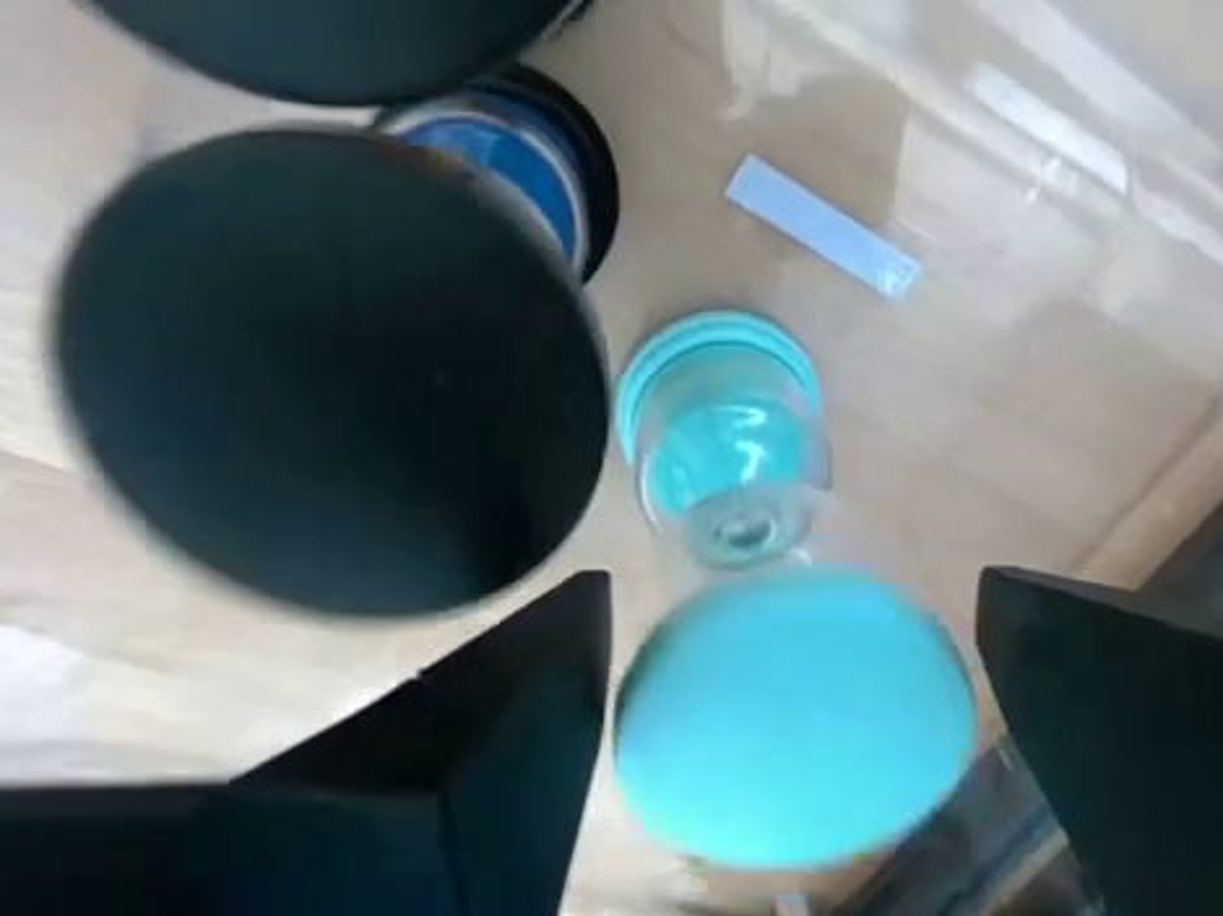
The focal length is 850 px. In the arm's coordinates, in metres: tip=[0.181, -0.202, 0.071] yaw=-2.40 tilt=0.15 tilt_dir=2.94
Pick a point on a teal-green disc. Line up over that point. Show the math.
Teal-green disc: at (792, 716)
Where the gripper would land: (807, 610)
Error right in the picture ≈ -0.003 m
Error up in the picture ≈ -0.002 m
Picture right, in the arm's axes = (cos(yaw), sin(yaw)) = (cos(-2.40), sin(-2.40)) = (-0.737, -0.675)
Picture up, in the arm's axes = (-sin(yaw), cos(yaw)) = (0.675, -0.737)
Move = error right × picture right + error up × picture up = -0.003 × (-0.737, -0.675) + (-0.002) × (0.675, -0.737) = (0.001, 0.003) m
Target = tip + move = (0.181, -0.202) + (0.001, 0.003) = (0.182, -0.199) m
Length of the move = √(0.001² + 0.003²) = 0.003 m
Already lined up (within 0.02 m)? 0.003 < 0.02, so yes
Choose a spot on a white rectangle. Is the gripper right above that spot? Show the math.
White rectangle: at (823, 227)
Where the gripper would land: (807, 610)
Error right in the picture ≈ 0.017 m
Error up in the picture ≈ 0.030 m
Picture right, in the arm's axes = (cos(yaw), sin(yaw)) = (cos(-2.40), sin(-2.40)) = (-0.737, -0.675)
Picture up, in the arm's axes = (-sin(yaw), cos(yaw)) = (0.675, -0.737)
Move = error right × picture right + error up × picture up = 0.017 × (-0.737, -0.675) + 0.030 × (0.675, -0.737) = (0.008, -0.034) m
Target = tip + move = (0.181, -0.202) + (0.008, -0.034) = (0.189, -0.236) m
Length of the move = √(0.008² + (-0.034)²) = 0.035 m
Lined up (within 0.02 m)? 0.035 ≥ 0.02, so no
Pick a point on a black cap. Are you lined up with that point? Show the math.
Black cap: at (323, 365)
Where the gripper would land: (807, 610)
Error right in the picture ≈ -0.046 m
Error up in the picture ≈ 0.042 m
Picture right, in the arm's axes = (cos(yaw), sin(yaw)) = (cos(-2.40), sin(-2.40)) = (-0.737, -0.675)
Picture up, in the arm's axes = (-sin(yaw), cos(yaw)) = (0.675, -0.737)
Move = error right × picture right + error up × picture up = -0.046 × (-0.737, -0.675) + 0.042 × (0.675, -0.737) = (0.062, 0.000) m
Target = tip + move = (0.181, -0.202) + (0.062, 0.000) = (0.243, -0.202) m
Length of the move = √(0.062² + 0.000²) = 0.062 m
Lined up (within 0.02 m)? 0.062 ≥ 0.02, so no
